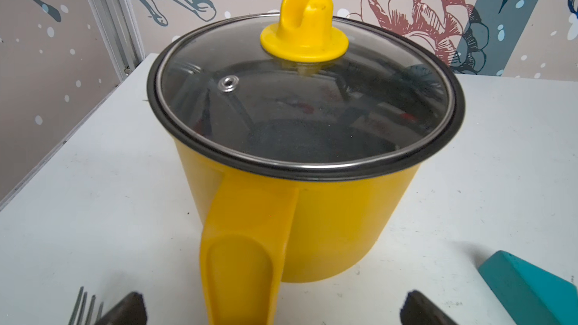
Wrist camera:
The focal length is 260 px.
up or down in the cam view to aim at the dark lid at (353, 117) -> up
In this image, how far are the gripper's fingertips from the teal triangle at (557, 293) in inches? -> roughly 7.4 in
Tell me if the dark lid at (353, 117) is further right than the fingers. -> yes
Please estimate how far the dark lid at (353, 117) lies ahead of the gripper tips along its pointing axis. (Unit: inches) -> roughly 1.7 in
